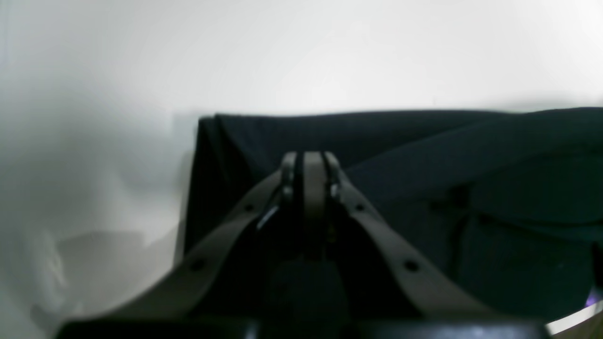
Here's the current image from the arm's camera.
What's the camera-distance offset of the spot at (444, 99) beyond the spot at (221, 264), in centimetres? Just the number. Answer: 15.5
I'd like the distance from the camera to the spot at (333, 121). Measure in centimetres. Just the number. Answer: 18.0
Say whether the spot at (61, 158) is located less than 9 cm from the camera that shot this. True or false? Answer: false
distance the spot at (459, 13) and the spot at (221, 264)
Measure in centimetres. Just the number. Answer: 27.0
